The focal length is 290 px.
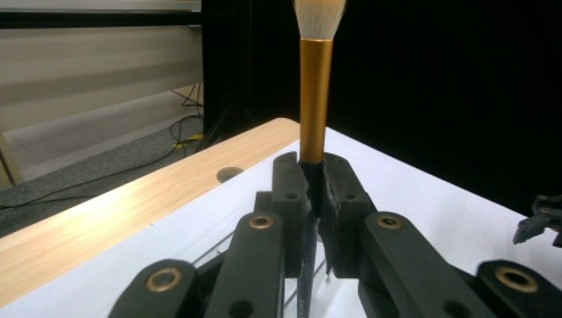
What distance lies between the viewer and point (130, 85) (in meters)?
1.429

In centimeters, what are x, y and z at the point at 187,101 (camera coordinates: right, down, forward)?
(-66.7, -41.1, 204.1)

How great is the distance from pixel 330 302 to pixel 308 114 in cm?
25.0

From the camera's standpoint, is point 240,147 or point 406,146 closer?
point 240,147

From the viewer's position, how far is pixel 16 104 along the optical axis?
107.7 centimetres

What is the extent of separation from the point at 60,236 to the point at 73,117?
1.534m

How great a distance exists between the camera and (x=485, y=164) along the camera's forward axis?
3.306 feet

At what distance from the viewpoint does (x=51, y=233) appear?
1.034ft

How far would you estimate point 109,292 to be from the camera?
25.1cm

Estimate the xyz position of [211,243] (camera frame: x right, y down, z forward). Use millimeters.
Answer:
(-77, 92, 314)

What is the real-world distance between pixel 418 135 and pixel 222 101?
92.8 centimetres

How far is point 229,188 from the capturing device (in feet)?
1.298

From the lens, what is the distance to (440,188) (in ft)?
1.603

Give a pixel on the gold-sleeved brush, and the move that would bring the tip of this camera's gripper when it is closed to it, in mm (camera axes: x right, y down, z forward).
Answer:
[316,85], offset (1, -29, -28)

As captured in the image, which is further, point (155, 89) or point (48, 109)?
point (155, 89)

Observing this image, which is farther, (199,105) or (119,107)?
(199,105)

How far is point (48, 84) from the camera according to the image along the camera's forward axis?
1.132 metres

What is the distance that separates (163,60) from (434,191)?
1.487 meters
